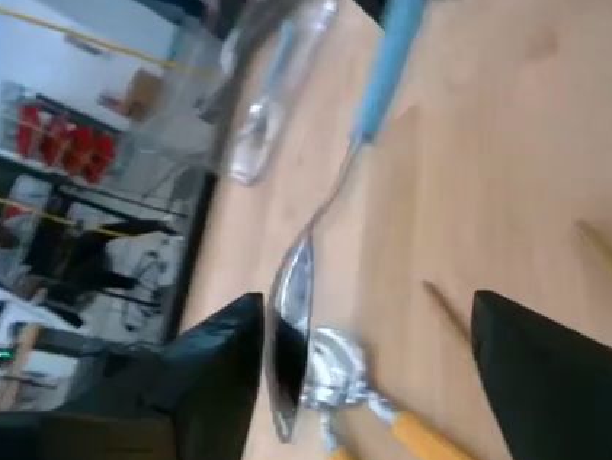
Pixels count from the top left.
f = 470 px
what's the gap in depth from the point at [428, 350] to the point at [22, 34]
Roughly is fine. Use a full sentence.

From the viewpoint, the point at [22, 34] is farther than the point at [428, 350] by approximately 435cm.

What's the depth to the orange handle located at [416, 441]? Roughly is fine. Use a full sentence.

The depth at the orange handle located at [416, 441] is 21cm.

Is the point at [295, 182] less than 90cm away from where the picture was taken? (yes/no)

yes

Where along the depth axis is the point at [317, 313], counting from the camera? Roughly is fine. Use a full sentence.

Looking through the camera, the point at [317, 313] is about 33cm away.

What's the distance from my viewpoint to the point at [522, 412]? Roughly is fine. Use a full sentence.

The depth of the point at [522, 412] is 8cm.

